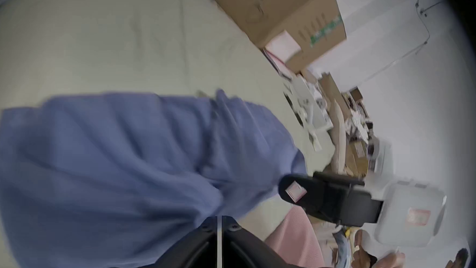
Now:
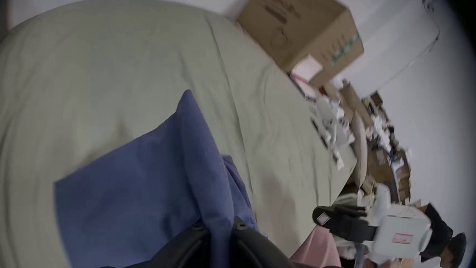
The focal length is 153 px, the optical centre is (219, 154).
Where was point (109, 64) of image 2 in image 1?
out of view
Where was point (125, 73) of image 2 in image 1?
out of view
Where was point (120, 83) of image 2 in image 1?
out of view
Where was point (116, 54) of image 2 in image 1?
out of view
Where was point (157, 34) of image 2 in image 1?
out of view
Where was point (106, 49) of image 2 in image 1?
out of view
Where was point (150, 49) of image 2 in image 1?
out of view
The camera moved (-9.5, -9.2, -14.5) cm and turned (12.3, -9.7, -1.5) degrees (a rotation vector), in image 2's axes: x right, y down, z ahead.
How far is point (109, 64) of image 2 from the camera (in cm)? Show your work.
In image 1: out of view, so can't triangulate
Estimated depth ≈ 27.6 cm
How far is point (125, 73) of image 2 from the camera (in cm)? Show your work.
In image 1: out of view, so can't triangulate
Estimated depth ≈ 28.8 cm
